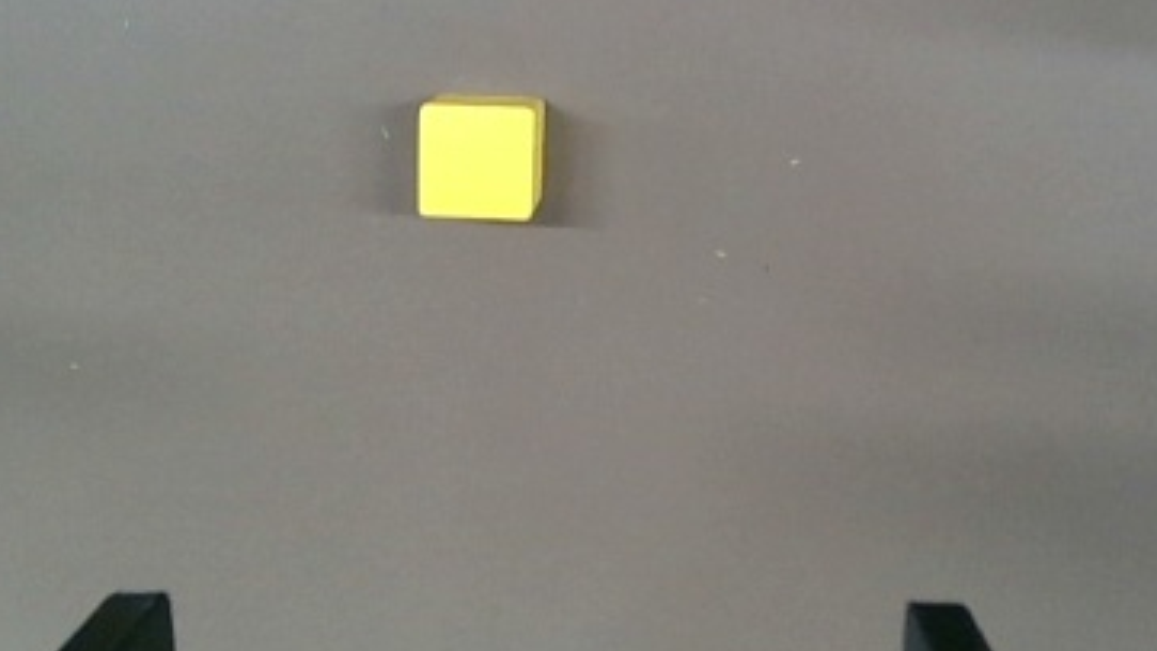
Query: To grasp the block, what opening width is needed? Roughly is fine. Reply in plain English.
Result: Just about 52 mm.
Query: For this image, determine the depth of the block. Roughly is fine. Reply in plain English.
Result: Approximately 530 mm.
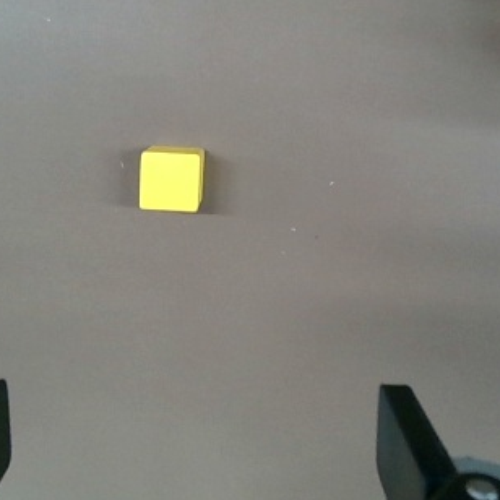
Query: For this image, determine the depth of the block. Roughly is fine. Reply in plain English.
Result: Approximately 523 mm.
